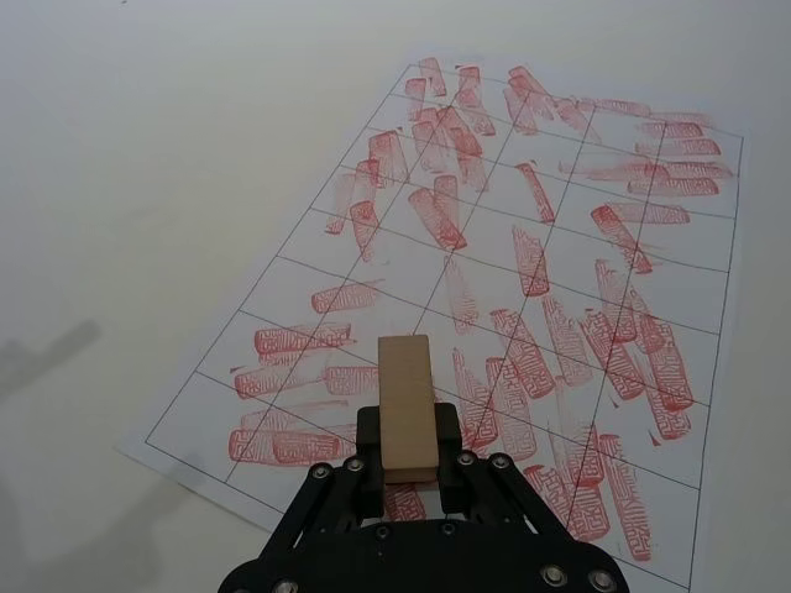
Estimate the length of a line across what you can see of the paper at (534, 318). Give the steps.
Physical span ≈ 20.6 cm
Edge pixels: (256, 271), (725, 351)
Span in the image = √((725 - 256)² + (351 - 271)²) = 476 px
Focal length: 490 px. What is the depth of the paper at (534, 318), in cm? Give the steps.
Distance = focal length · physical span / span in the image = 490 · 20.6 / 476 = 21.2 cm
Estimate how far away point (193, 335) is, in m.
0.214
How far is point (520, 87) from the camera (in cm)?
28.7
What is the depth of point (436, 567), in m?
0.101
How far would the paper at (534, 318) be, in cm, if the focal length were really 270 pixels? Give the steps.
Distance = focal length · physical span / span in the image = 270 · 20.6 / 476 = 11.7 cm
